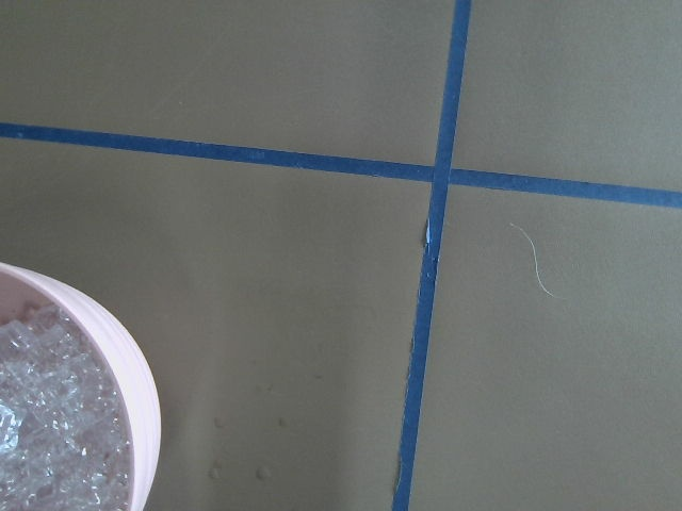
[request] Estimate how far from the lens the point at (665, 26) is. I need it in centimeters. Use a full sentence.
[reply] From the viewpoint of this photo, the point at (665, 26) is 30.5 centimeters away.
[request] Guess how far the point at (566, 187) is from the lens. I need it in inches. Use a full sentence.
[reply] Relative to the camera, the point at (566, 187) sits at a depth of 12.2 inches.
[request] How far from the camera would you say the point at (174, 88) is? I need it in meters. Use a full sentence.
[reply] The point at (174, 88) is at a depth of 0.332 meters.
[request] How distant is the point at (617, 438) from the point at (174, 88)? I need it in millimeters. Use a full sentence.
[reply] The distance of the point at (174, 88) from the point at (617, 438) is about 365 millimeters.
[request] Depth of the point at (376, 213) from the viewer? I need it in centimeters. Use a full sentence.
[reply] The point at (376, 213) sits 32.0 centimeters from the camera.
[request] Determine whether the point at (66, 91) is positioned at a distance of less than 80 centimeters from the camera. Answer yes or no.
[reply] yes
